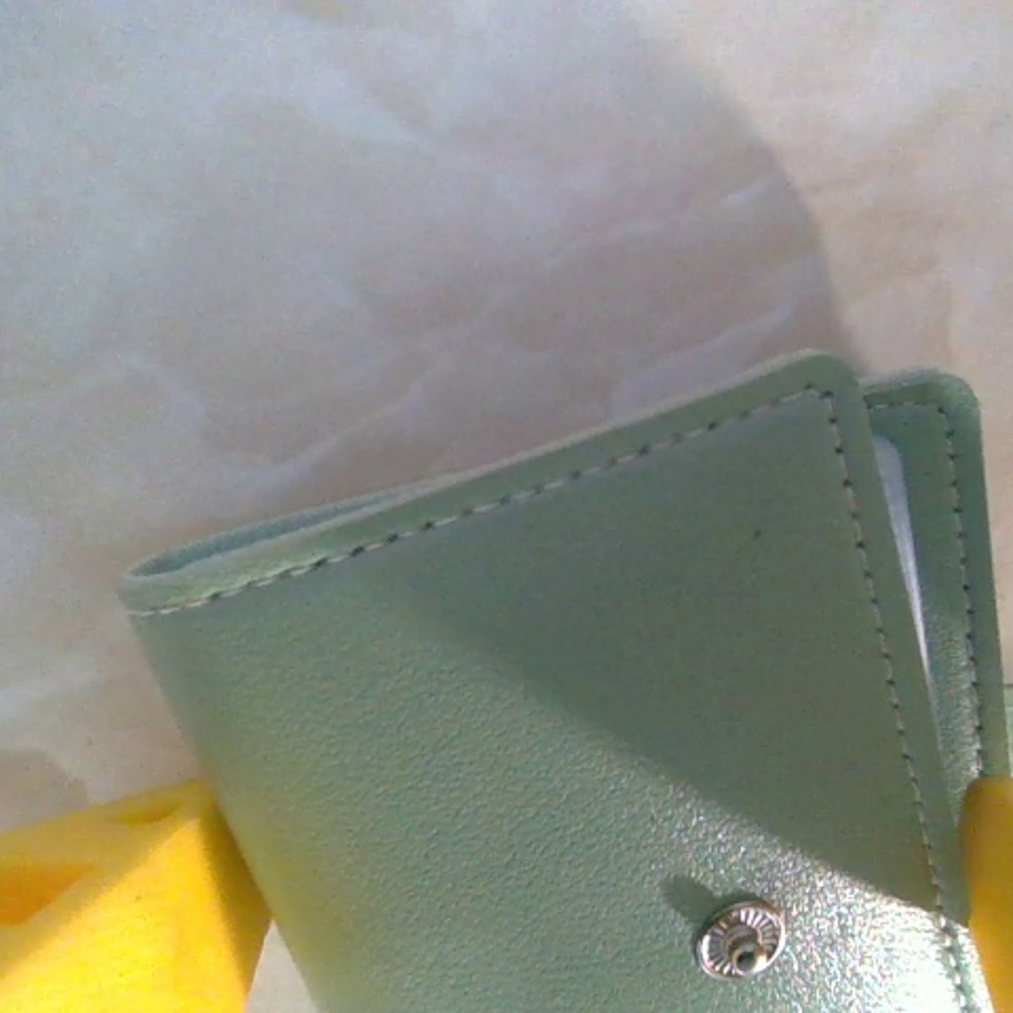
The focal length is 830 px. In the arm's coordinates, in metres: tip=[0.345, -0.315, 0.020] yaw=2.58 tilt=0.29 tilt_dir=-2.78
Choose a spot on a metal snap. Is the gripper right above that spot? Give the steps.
Metal snap: pixel (739, 944)
Where the gripper would land: (617, 816)
Error right in the picture ≈ 0.010 m
Error up in the picture ≈ -0.004 m
Picture right, in the arm's axes = (cos(yaw), sin(yaw)) = (cos(2.58), sin(2.58)) = (-0.846, 0.533)
Picture up, in the arm's axes = (-sin(yaw), cos(yaw)) = (-0.533, -0.846)
Move = error right * picture right + error up * picture up = 0.010 * (-0.846, 0.533) + (-0.004) * (-0.533, -0.846) = (-0.006, 0.009) m
Target = tip + move = (0.345, -0.315) + (-0.006, 0.009) = (0.339, -0.306) m
Distance to move = sqrt((-0.006)^2 + 0.009^2) = 0.011 m
Lined up (within 0.02 m)? 0.011 < 0.02, so yes
